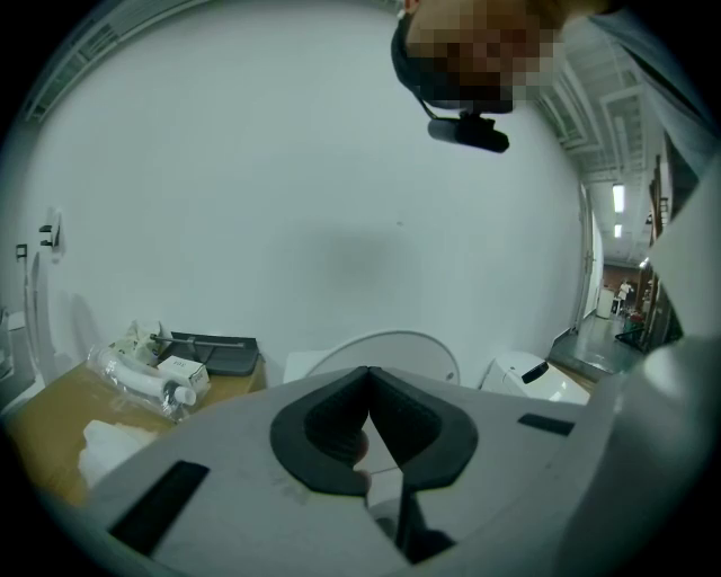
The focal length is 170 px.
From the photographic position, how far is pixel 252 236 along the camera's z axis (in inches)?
14.37

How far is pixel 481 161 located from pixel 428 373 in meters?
0.771

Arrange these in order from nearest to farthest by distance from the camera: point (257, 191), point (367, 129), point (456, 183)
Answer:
1. point (257, 191)
2. point (367, 129)
3. point (456, 183)

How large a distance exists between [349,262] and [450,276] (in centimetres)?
33.7

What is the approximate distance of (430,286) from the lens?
1.683 ft

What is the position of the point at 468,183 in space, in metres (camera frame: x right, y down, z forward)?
(0.379, -0.370, 0.492)

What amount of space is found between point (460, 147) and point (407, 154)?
0.835 ft

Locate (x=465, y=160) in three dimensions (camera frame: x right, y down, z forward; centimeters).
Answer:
(37.9, -46.1, 47.7)

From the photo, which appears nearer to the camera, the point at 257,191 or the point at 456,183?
the point at 257,191

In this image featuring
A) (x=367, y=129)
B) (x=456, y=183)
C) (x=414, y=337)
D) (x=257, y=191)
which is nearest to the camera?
(x=414, y=337)

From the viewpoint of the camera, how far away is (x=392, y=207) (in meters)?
0.440

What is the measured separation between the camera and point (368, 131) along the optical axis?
38.5 centimetres

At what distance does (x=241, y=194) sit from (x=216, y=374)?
1.463ft

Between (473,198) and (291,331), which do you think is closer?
(291,331)

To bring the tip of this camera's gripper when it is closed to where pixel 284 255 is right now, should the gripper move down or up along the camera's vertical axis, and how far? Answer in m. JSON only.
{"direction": "up", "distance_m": 0.131}

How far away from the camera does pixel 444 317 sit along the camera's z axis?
1.801 feet

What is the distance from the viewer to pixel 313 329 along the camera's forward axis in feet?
1.455

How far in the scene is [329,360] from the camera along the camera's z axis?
23.8cm

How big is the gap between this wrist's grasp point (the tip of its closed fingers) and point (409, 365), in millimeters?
208

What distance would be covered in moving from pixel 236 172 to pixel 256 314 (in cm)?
37.0

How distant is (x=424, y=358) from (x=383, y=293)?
0.743 feet

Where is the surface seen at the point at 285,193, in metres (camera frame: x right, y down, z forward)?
(-0.186, -0.230, 0.367)

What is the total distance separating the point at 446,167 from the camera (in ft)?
1.516

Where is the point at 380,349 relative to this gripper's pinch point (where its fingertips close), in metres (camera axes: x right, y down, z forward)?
(0.022, 0.048, 0.154)

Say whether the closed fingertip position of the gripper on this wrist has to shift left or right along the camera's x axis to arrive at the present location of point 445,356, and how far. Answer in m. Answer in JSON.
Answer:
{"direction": "right", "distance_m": 0.153}

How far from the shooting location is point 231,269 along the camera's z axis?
0.364m
